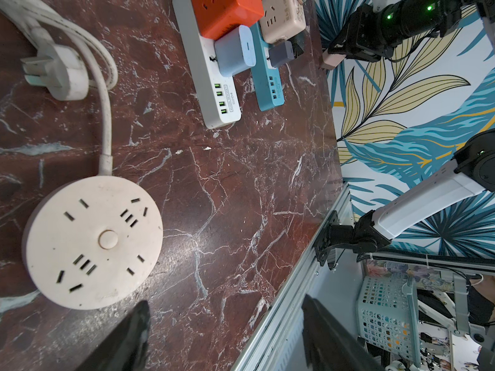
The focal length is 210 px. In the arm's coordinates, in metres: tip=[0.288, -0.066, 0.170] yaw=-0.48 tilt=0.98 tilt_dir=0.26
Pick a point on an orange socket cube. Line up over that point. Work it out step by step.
Orange socket cube: pixel (220, 14)
Going straight down, the gripper lands at: (118, 265)
Offset right in the image ≈ 0.078 m
Offset up in the image ≈ 0.249 m
Image right, in the arm's axes = (cos(yaw), sin(yaw)) = (cos(-0.48), sin(-0.48)) = (0.887, -0.462)
Image up, in the arm's axes = (-sin(yaw), cos(yaw)) = (0.462, 0.887)
Move = offset right × image right + offset up × image up = 0.078 × (0.887, -0.462) + 0.249 × (0.462, 0.887) = (0.184, 0.185) m
Goal = tip + move = (0.288, -0.066) + (0.184, 0.185) = (0.472, 0.119) m
Distance to move = √(0.184² + 0.185²) = 0.261 m
Lined up already (within 0.02 m)? 0.261 ≥ 0.02, so no
